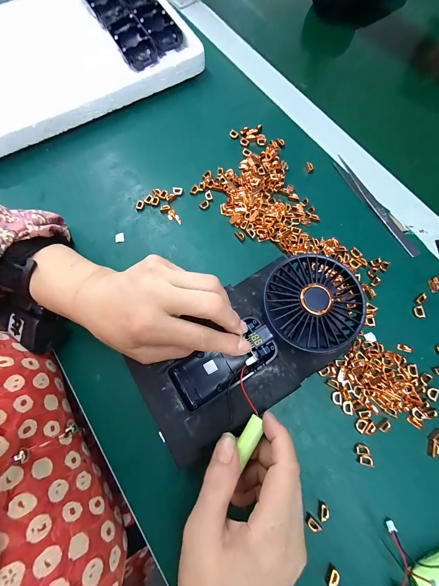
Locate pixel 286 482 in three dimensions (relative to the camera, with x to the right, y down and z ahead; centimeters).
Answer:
(4.3, 12.1, 16.0)

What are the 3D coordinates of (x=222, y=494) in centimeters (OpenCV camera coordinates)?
(0.2, 13.4, 16.6)

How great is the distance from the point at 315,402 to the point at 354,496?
8.3 centimetres

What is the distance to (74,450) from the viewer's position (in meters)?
0.21

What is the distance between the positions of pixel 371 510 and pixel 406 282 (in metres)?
0.22

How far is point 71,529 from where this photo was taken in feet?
0.58

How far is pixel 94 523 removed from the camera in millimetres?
188

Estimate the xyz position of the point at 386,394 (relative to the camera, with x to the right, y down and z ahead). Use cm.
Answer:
(15.9, 9.6, 23.7)

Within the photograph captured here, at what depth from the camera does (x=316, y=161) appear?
31.1 cm

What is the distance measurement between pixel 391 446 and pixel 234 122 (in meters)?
0.41

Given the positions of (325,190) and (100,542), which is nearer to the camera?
(100,542)

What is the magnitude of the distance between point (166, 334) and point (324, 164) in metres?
0.28

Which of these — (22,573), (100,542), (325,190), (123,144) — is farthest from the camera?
(123,144)

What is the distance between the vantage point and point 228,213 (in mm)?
292

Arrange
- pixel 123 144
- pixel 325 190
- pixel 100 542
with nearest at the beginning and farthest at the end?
pixel 100 542, pixel 325 190, pixel 123 144

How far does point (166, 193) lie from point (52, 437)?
26.7 centimetres

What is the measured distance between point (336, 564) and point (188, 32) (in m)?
0.63

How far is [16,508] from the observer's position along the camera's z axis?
0.547 ft

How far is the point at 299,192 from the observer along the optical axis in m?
0.30

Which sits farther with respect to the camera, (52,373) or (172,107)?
(172,107)

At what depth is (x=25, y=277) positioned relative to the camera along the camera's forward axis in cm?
21.1

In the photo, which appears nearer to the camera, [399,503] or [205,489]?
[205,489]

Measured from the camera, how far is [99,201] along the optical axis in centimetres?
30.8
